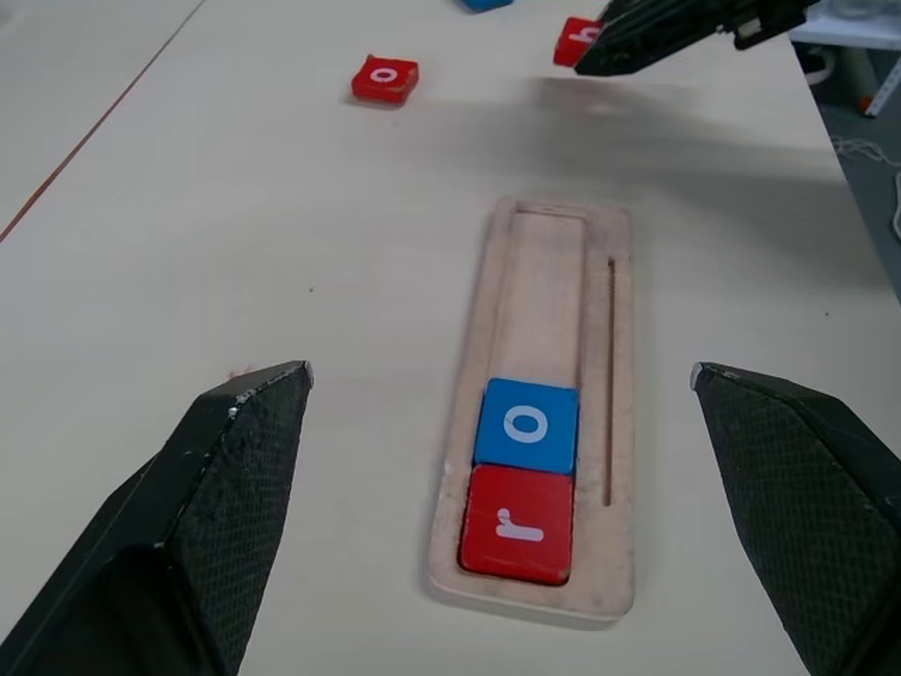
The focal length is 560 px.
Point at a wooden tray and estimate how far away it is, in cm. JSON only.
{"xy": [552, 309], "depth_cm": 20.9}
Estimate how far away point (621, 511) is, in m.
0.165
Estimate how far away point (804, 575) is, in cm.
7.2
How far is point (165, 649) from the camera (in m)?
0.059
